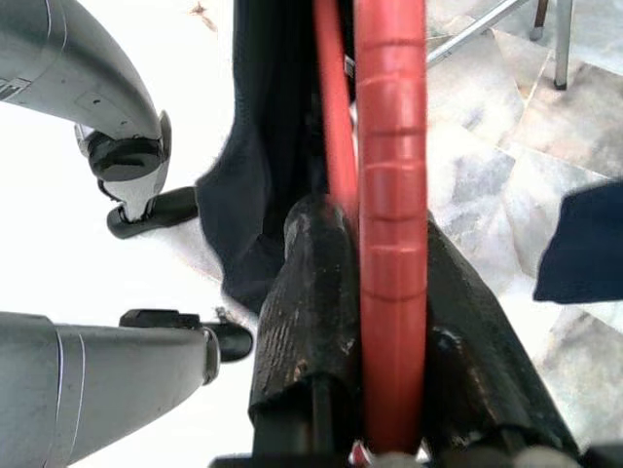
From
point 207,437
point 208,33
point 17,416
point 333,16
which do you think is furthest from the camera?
point 208,33

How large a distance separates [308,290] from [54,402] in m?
0.210

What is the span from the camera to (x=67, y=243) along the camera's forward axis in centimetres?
72.5

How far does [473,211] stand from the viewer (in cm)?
83.7

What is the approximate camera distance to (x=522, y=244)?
2.707ft

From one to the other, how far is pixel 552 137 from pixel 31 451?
3.450 ft

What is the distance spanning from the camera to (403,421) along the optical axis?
0.189 ft

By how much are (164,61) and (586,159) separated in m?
0.985

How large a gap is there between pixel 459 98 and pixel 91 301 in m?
0.891

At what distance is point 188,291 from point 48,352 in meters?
0.516

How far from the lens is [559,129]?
92.0cm

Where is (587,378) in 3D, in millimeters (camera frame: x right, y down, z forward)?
(535, 298, 759)

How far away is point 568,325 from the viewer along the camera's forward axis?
78.7 cm

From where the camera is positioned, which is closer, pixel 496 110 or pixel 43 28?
pixel 43 28

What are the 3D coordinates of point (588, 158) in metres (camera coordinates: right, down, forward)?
(0.636, -0.157, 0.902)

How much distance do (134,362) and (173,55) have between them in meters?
0.793

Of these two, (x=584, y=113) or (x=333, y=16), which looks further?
(x=584, y=113)

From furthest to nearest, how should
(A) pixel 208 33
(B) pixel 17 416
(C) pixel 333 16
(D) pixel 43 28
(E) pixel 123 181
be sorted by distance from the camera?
(A) pixel 208 33 → (E) pixel 123 181 → (D) pixel 43 28 → (B) pixel 17 416 → (C) pixel 333 16

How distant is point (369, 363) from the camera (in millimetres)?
57

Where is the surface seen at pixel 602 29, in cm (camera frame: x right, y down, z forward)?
(75.1, -51.1, 102.0)

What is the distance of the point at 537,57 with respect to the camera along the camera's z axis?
0.977m

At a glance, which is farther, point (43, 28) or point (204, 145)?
point (204, 145)

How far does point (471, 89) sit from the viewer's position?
36.72 inches
